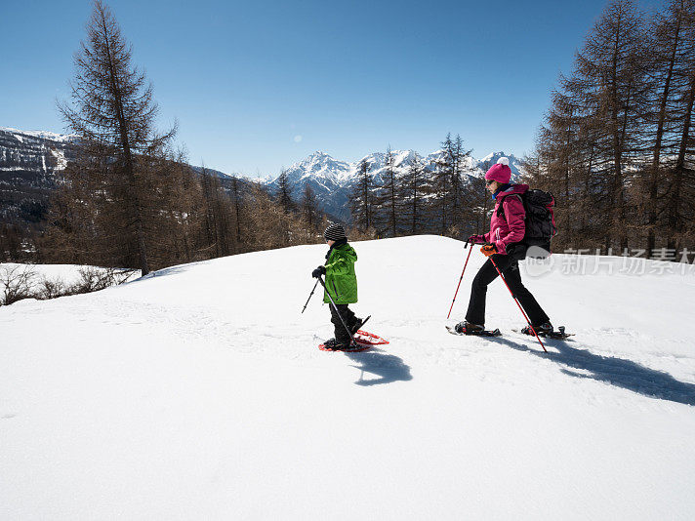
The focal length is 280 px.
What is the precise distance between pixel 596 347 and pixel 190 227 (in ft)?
94.3

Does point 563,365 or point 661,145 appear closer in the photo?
point 563,365

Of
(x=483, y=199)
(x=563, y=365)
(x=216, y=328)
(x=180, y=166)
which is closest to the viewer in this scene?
(x=563, y=365)

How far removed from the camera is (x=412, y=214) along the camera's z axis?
30.2m

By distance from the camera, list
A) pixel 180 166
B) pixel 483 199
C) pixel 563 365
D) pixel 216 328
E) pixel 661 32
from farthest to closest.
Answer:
pixel 483 199
pixel 180 166
pixel 661 32
pixel 216 328
pixel 563 365

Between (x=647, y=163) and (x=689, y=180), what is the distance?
1.69 metres

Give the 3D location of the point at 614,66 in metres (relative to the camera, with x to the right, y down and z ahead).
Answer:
(12.88, -9.33, 13.34)

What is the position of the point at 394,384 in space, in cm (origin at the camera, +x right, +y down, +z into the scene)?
(46, 120, 269)

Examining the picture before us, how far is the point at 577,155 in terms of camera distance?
14873mm

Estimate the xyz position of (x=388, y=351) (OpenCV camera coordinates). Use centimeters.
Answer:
(51, 116, 354)

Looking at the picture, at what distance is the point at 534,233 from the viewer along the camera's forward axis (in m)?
3.54

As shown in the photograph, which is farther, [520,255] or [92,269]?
[92,269]

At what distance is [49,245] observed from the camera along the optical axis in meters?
20.5

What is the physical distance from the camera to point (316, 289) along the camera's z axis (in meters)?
6.77

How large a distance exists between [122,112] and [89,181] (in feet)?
11.8

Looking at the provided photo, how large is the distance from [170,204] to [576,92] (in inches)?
907

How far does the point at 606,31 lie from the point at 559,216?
28.7 ft

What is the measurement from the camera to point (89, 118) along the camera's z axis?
12.9 meters

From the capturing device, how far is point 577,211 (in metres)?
14.8

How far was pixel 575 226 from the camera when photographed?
15.3 meters

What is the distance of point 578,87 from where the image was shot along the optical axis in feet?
48.1

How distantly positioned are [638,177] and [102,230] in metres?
26.1

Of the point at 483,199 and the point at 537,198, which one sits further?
the point at 483,199
